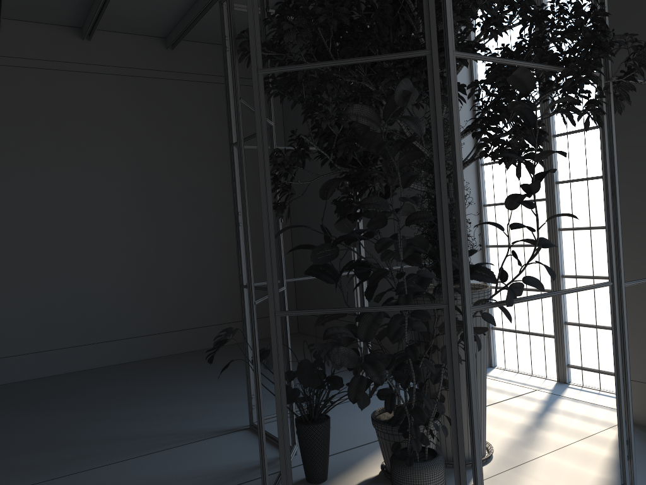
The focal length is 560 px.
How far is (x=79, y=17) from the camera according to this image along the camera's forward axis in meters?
6.81

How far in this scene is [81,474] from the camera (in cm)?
378

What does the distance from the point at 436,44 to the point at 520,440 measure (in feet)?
9.10

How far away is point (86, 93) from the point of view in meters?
7.13

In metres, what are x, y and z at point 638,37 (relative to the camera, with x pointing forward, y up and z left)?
(3.78, 1.38, -2.13)

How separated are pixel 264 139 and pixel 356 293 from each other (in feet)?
9.09

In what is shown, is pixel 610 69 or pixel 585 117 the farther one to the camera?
pixel 585 117

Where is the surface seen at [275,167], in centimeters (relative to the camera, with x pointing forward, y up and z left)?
(307, 41, 26)

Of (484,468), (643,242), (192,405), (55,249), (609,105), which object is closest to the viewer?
(609,105)

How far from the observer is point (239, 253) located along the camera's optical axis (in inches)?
175

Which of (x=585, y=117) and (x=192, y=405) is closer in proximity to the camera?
(x=585, y=117)

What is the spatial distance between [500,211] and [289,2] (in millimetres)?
3177

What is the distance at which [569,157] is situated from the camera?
491 cm

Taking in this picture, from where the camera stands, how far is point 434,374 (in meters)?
3.00

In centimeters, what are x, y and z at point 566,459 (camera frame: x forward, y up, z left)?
(349, -135, -152)

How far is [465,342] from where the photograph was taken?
96.0 inches

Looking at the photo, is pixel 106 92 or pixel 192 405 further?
pixel 106 92

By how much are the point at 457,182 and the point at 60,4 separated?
588 centimetres

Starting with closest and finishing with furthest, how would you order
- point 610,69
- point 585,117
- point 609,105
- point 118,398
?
point 609,105 < point 610,69 < point 585,117 < point 118,398

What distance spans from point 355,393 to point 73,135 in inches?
231

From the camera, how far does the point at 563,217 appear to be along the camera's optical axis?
5.00 meters

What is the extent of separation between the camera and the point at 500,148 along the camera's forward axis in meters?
2.95

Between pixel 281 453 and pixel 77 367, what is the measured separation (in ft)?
17.5
